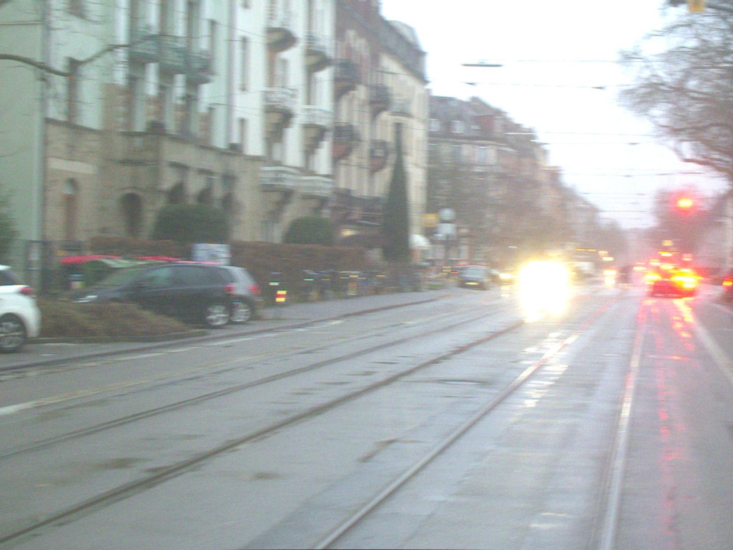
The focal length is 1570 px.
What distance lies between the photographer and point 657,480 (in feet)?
37.1

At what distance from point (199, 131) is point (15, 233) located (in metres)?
17.7

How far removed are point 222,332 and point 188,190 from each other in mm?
24952

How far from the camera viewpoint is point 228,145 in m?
55.6

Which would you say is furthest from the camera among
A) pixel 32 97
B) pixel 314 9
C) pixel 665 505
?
pixel 314 9

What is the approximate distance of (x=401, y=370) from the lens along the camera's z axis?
21801mm

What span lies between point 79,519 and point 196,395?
8.32m

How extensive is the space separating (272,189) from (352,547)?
61.3 meters

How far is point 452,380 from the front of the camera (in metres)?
20.4

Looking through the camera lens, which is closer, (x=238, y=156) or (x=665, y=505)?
(x=665, y=505)

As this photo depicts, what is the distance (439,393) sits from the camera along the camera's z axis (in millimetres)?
18236

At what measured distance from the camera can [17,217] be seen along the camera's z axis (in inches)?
1556

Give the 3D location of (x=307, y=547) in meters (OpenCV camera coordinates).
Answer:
(-0.31, 1.43, 8.27)

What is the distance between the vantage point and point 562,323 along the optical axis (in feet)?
131

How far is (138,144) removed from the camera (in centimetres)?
5015

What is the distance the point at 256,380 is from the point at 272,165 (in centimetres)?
5001

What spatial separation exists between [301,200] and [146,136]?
72.2 feet

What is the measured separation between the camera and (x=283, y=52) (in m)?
71.1

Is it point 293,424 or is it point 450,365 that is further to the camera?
point 450,365

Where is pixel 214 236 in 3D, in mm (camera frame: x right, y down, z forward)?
(-4435, -1120, 45610)

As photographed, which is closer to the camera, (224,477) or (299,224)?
(224,477)

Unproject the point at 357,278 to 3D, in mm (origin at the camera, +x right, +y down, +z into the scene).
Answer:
(-333, 133, 59043)

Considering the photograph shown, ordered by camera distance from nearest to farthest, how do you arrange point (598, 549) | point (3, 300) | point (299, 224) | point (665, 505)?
point (598, 549), point (665, 505), point (3, 300), point (299, 224)
